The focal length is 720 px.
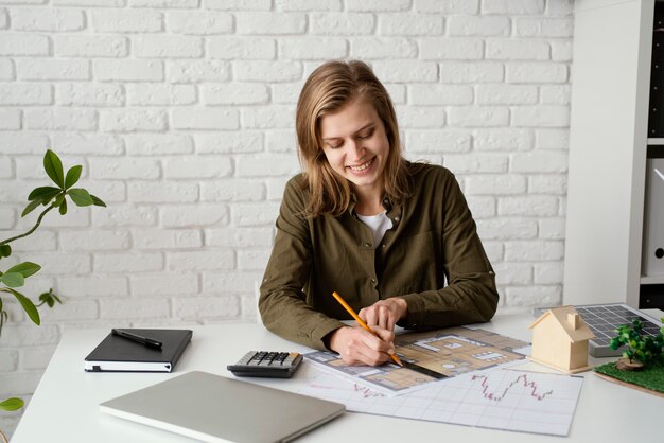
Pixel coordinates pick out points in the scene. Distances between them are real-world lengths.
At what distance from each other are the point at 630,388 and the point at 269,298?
2.42 ft

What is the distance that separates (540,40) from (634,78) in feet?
1.36

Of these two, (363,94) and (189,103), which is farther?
(189,103)

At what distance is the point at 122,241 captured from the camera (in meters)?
2.32

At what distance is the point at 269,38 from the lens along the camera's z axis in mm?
2314

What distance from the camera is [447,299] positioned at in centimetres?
149

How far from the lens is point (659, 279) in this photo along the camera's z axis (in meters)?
2.27

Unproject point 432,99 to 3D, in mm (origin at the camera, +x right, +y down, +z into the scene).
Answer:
(338, -414, 2418)

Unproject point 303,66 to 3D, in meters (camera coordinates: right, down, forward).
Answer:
(-0.09, -0.51, 2.34)

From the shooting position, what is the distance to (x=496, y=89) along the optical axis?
2.46 m

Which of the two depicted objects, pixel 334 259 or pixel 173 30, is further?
pixel 173 30

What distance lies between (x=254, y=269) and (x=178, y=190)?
1.19 ft

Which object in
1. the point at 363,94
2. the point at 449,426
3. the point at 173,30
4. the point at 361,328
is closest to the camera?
the point at 449,426

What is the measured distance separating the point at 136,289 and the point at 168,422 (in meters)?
1.45

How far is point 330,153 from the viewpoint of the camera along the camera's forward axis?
164 centimetres

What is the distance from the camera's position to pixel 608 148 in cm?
230

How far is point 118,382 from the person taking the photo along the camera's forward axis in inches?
45.7

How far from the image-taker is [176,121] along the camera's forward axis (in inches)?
90.8

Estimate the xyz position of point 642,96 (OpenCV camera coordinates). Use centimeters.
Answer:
(93, -37, 215)

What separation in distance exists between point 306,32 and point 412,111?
0.44 metres

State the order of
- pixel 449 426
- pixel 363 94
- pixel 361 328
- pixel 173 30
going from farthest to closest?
pixel 173 30, pixel 363 94, pixel 361 328, pixel 449 426

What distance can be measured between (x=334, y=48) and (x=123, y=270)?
3.29 feet

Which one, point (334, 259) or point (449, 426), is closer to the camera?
point (449, 426)
